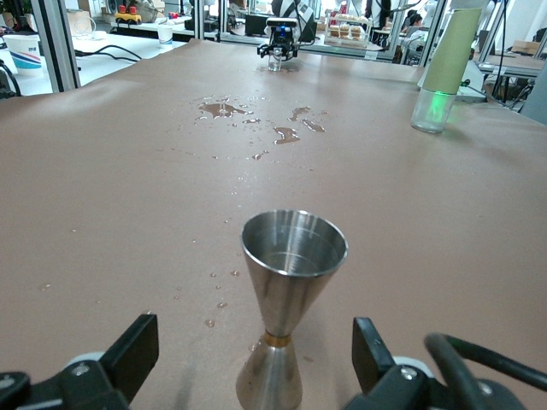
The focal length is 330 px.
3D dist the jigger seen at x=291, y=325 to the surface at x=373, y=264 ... 7.2 in
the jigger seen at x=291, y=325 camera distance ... 6.3 in
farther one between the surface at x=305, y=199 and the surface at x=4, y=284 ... The surface at x=305, y=199
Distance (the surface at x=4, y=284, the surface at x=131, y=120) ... 15.7 in
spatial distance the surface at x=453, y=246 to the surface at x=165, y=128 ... 18.7 in
